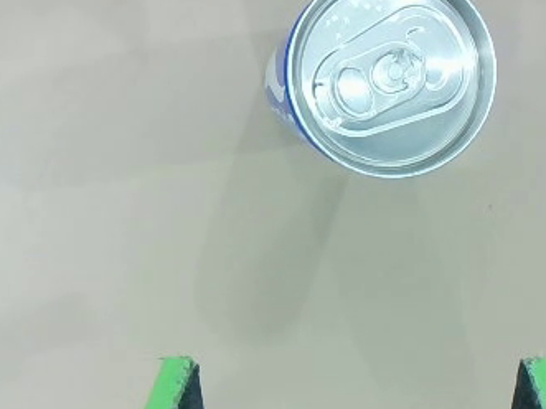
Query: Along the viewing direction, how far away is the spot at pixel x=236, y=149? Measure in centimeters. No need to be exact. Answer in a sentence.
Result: The z-distance from the camera to the spot at pixel x=236, y=149 is 27 centimeters.
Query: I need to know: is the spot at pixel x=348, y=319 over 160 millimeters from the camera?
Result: yep
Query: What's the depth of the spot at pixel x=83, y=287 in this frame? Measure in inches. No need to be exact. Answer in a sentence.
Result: The estimated depth of the spot at pixel x=83, y=287 from the camera is 11 inches.
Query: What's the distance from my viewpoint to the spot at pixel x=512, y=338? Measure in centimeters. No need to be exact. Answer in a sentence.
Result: The spot at pixel x=512, y=338 has a depth from the camera of 30 centimeters.
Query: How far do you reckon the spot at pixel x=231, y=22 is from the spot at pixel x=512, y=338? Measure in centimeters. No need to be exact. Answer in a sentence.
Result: Measured in 3D, the distance from the spot at pixel x=231, y=22 to the spot at pixel x=512, y=338 is 22 centimeters.
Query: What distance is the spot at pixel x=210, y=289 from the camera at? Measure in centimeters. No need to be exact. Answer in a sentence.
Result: Measured from the camera, the spot at pixel x=210, y=289 is 28 centimeters away.
